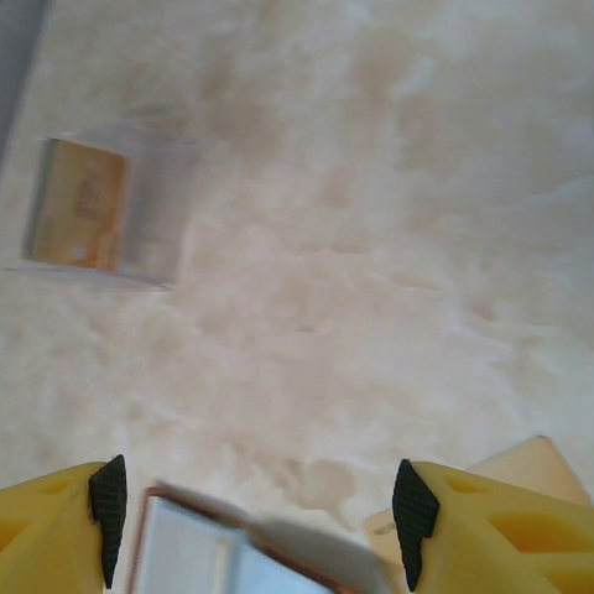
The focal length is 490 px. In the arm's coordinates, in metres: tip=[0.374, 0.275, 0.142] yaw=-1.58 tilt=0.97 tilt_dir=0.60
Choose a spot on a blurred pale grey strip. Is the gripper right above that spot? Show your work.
Blurred pale grey strip: pixel (337, 557)
Going straight down, the gripper lands at: (470, 464)
Offset right in the image: about -0.063 m
Offset up in the image: about -0.041 m
Image right, in the arm's axes = (cos(yaw), sin(yaw)) = (cos(-1.58), sin(-1.58)) = (-0.009, -1.000)
Image up, in the arm's axes = (-sin(yaw), cos(yaw)) = (1.000, -0.009)
Move = offset right * image right + offset up * image up = -0.063 * (-0.009, -1.000) + (-0.041) * (1.000, -0.009) = (-0.040, 0.063) m
Target = tip + move = (0.374, 0.275) + (-0.040, 0.063) = (0.334, 0.338) m
Distance to move = sqrt((-0.040)^2 + 0.063^2) = 0.075 m
Lined up (within 0.02 m)? 0.075 >= 0.02, so no
